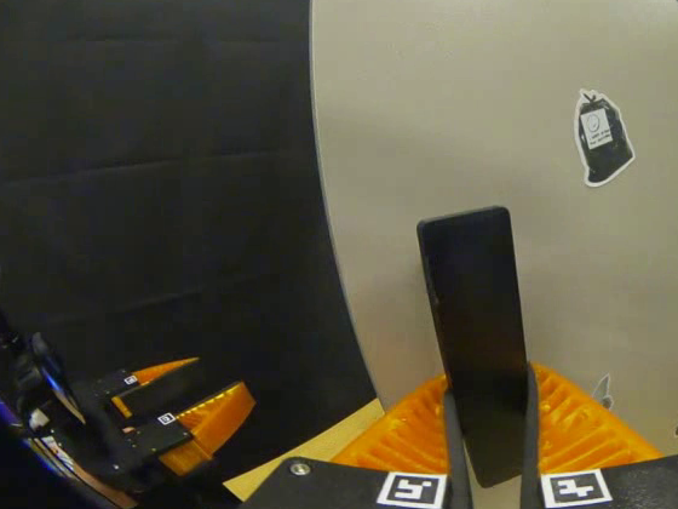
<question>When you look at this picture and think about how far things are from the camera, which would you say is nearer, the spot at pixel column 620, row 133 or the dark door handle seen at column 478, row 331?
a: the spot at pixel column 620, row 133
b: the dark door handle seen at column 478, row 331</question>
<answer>b</answer>
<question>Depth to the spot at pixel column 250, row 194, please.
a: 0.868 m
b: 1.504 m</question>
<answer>a</answer>
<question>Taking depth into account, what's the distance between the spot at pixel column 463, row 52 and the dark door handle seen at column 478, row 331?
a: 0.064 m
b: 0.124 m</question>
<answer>b</answer>
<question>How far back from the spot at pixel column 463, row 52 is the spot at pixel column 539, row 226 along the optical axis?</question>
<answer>0.023 m</answer>
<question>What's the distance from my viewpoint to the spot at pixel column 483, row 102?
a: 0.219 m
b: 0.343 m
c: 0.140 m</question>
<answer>c</answer>
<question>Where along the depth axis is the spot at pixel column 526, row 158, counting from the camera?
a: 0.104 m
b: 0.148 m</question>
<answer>b</answer>
